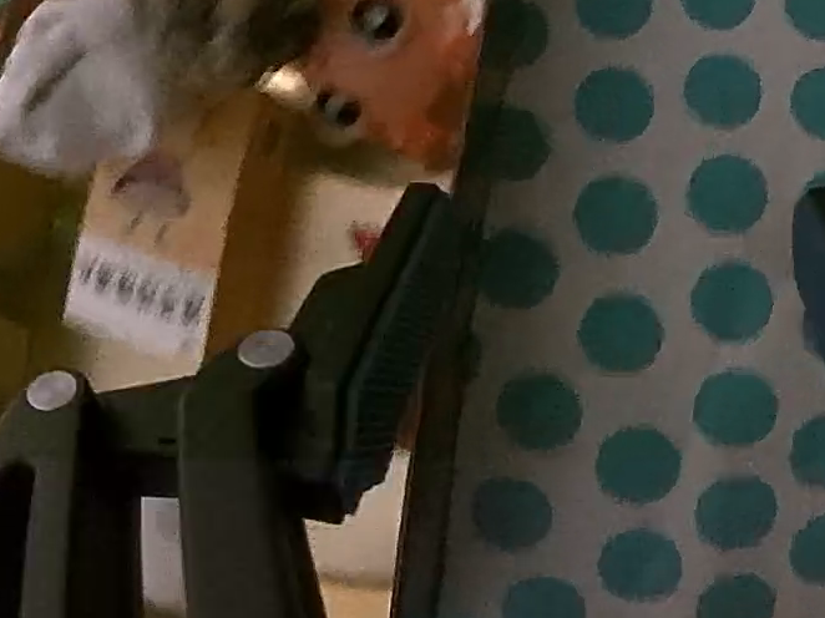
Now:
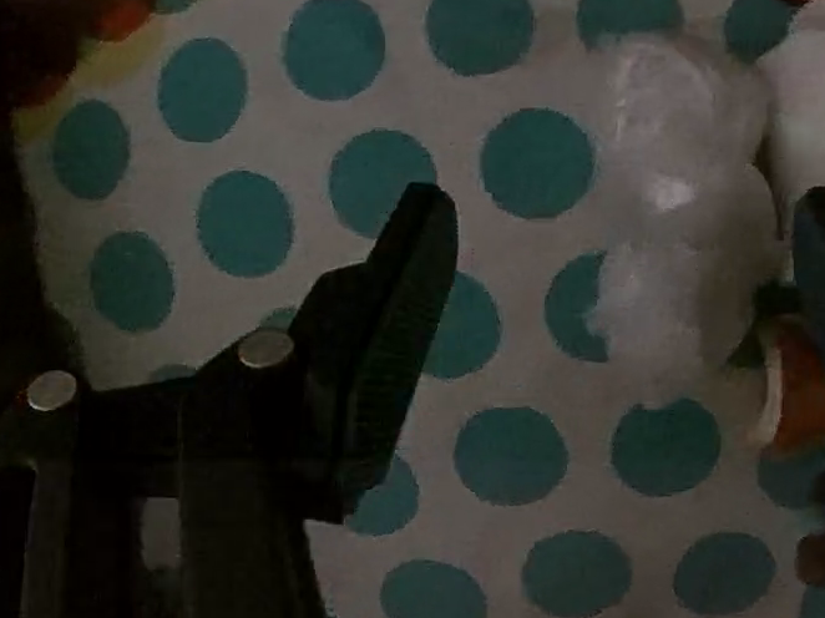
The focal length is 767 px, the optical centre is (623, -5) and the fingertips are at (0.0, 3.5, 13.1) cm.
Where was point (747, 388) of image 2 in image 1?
out of view
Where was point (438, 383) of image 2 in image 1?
[802, 38]
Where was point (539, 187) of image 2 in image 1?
out of view
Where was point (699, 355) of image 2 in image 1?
out of view
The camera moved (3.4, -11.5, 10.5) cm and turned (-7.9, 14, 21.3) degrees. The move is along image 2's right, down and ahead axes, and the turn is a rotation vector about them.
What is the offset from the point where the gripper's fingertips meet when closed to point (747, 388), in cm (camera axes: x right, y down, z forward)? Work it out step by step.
Same point in image 1: out of view, so can't triangulate
Depth ≈ 15.5 cm
Right of the camera ≈ 2.8 cm
Down from the camera ≈ 8.8 cm
Offset = (right, down, depth) - fingertips = (2.8, 8.8, 15.5) - (0.0, 3.5, 13.1) = (2.8, 5.3, 2.4) cm
Is that point where the fingertips would close? no
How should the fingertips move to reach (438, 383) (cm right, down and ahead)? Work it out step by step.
Same point in image 1: (802, 38)
Lens distortion: too large to triangulate
Depth ≈ 14.8 cm
Right of the camera ≈ -4.0 cm
Down from the camera ≈ 8.4 cm
Offset = (right, down, depth) - fingertips = (-4.0, 8.4, 14.8) - (0.0, 3.5, 13.1) = (-4.0, 4.9, 1.7) cm
Is that point where the fingertips would close? no
